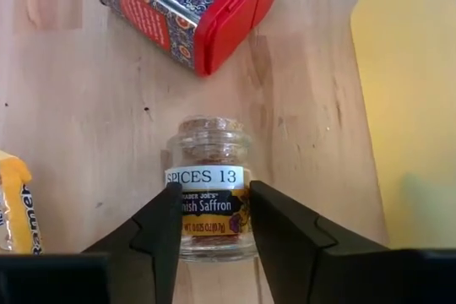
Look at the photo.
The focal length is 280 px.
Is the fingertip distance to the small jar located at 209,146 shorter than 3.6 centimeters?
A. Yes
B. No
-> A
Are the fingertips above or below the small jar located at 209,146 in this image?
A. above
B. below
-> B
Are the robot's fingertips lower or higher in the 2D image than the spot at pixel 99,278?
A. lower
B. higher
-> B
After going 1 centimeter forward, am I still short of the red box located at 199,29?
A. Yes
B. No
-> A
